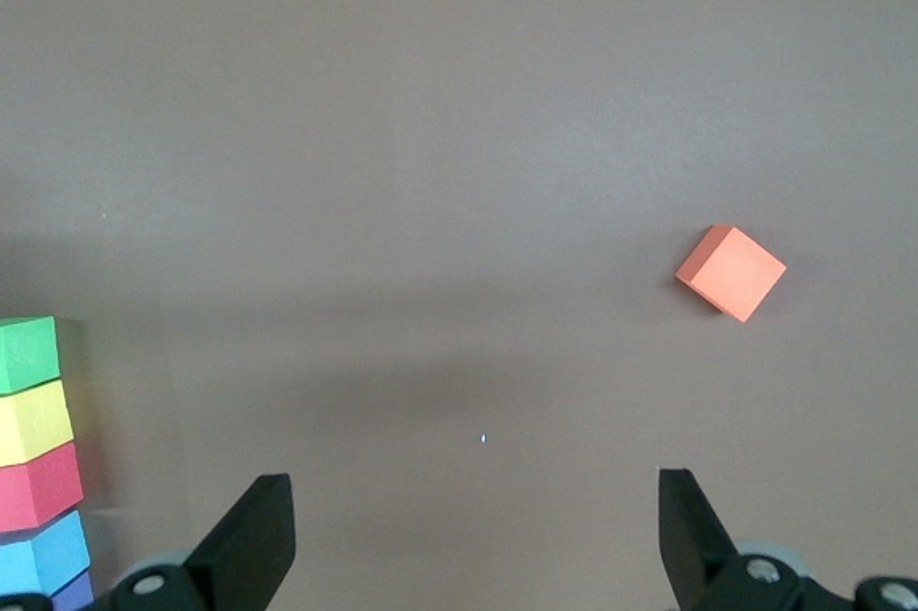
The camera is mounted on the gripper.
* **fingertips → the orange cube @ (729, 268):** 16.5 inches
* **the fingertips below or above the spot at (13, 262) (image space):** below
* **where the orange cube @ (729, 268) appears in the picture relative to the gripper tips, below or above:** above
